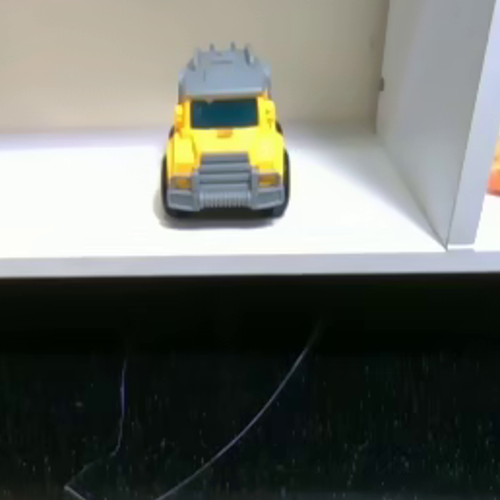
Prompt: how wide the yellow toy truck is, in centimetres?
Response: 5.6

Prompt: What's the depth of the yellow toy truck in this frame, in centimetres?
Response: 30.7

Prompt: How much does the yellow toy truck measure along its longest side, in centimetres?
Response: 8.2

